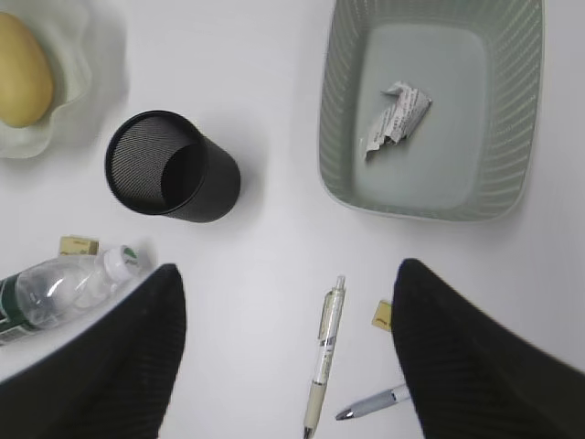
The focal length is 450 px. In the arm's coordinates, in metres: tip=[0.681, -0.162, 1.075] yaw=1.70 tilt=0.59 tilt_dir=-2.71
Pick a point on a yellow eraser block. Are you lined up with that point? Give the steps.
Yellow eraser block: at (71, 244)
Where the gripper would land: (346, 270)
Offset right in the image ≈ -0.264 m
Offset up in the image ≈ 0.026 m
Image right, in the arm's axes = (cos(yaw), sin(yaw)) = (cos(1.70), sin(1.70)) = (-0.129, 0.992)
Image up, in the arm's axes = (-sin(yaw), cos(yaw)) = (-0.992, -0.129)
Move = offset right * image right + offset up * image up = -0.264 * (-0.129, 0.992) + 0.026 * (-0.992, -0.129) = (0.008, -0.265) m
Target = tip + move = (0.681, -0.162) + (0.008, -0.265) = (0.689, -0.427) m
Length of the move = sqrt(0.008^2 + (-0.265)^2) = 0.265 m
Lined up (within 0.02 m)? 0.265 >= 0.02, so no
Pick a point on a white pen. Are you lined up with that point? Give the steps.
White pen: at (334, 299)
Where the gripper would land: (346, 270)
Offset right in the image ≈ -0.011 m
Offset up in the image ≈ -0.025 m
Image right, in the arm's axes = (cos(yaw), sin(yaw)) = (cos(1.70), sin(1.70)) = (-0.129, 0.992)
Image up, in the arm's axes = (-sin(yaw), cos(yaw)) = (-0.992, -0.129)
Move = offset right * image right + offset up * image up = -0.011 * (-0.129, 0.992) + (-0.025) * (-0.992, -0.129) = (0.026, -0.008) m
Target = tip + move = (0.681, -0.162) + (0.026, -0.008) = (0.707, -0.170) m
Length of the move = sqrt(0.026^2 + (-0.008)^2) = 0.027 m
Lined up (within 0.02 m)? 0.027 >= 0.02, so no
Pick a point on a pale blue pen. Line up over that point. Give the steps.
Pale blue pen: at (390, 397)
Where the gripper would land: (346, 270)
Offset right in the image ≈ 0.035 m
Offset up in the image ≈ -0.105 m
Image right, in the arm's axes = (cos(yaw), sin(yaw)) = (cos(1.70), sin(1.70)) = (-0.129, 0.992)
Image up, in the arm's axes = (-sin(yaw), cos(yaw)) = (-0.992, -0.129)
Move = offset right * image right + offset up * image up = 0.035 * (-0.129, 0.992) + (-0.105) * (-0.992, -0.129) = (0.100, 0.048) m
Target = tip + move = (0.681, -0.162) + (0.100, 0.048) = (0.781, -0.114) m
Length of the move = sqrt(0.100^2 + 0.048^2) = 0.111 m
Already lined up (within 0.02 m)? 0.111 >= 0.02, so no
